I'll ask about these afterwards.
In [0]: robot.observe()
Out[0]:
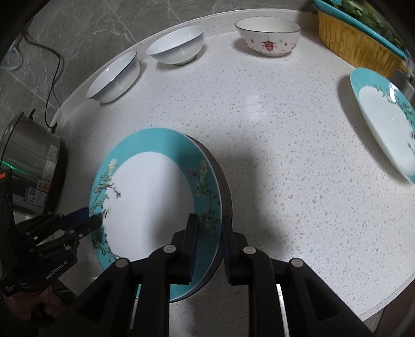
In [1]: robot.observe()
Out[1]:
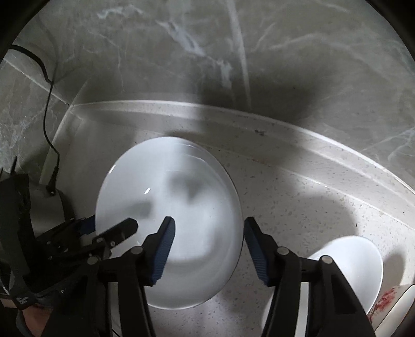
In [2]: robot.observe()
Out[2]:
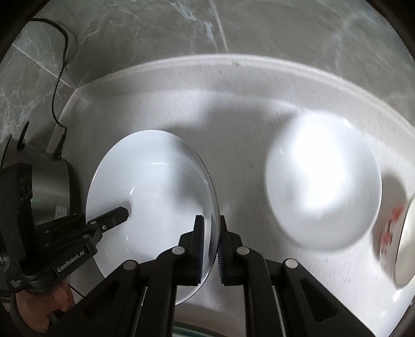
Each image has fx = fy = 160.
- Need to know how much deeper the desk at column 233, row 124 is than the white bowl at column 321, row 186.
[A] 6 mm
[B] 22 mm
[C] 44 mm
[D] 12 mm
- C
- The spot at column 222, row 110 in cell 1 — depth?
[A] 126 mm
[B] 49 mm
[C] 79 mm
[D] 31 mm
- A
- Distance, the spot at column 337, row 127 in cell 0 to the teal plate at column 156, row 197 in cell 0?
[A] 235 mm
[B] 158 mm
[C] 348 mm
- A
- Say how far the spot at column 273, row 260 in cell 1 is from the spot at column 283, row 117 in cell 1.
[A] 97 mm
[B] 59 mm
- A
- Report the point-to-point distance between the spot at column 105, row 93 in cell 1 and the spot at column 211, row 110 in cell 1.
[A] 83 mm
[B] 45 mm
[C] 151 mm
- C
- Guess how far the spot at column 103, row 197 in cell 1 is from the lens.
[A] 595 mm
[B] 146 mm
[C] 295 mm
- B
